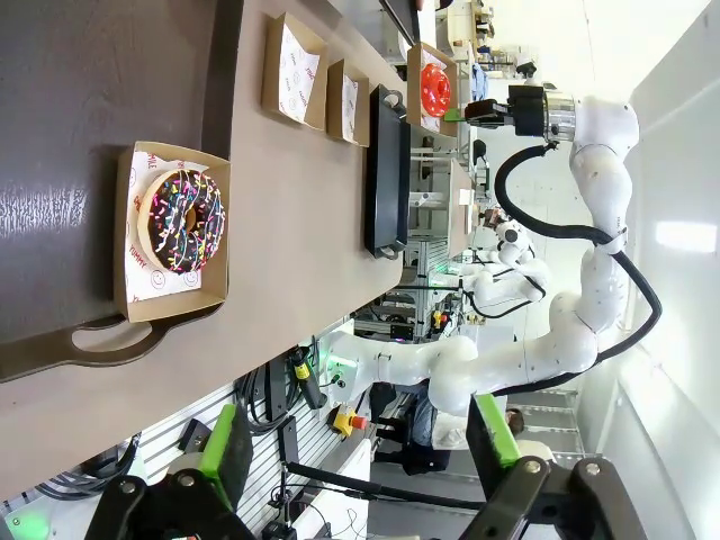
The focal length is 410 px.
### Quick one: the surface at (666, 222) nearer the lens than the surface at (73, 262)?
Nope

### How much larger is the depth of the surface at (611, 453) than that of the surface at (231, 110)?
2.91 m

### Depth estimate for the surface at (425, 330), please.
2.70 m

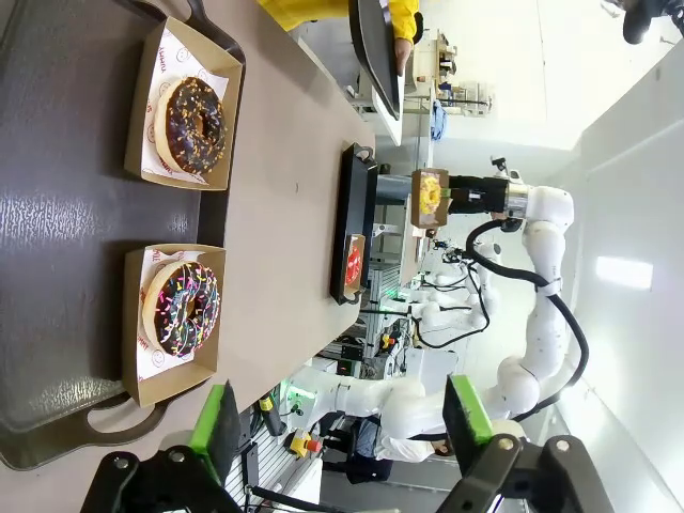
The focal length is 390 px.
### Quick one: the surface at (564, 143) nearer the lens than the surface at (375, 470)?
Nope

### Depth estimate for the surface at (621, 467), please.
2.00 m

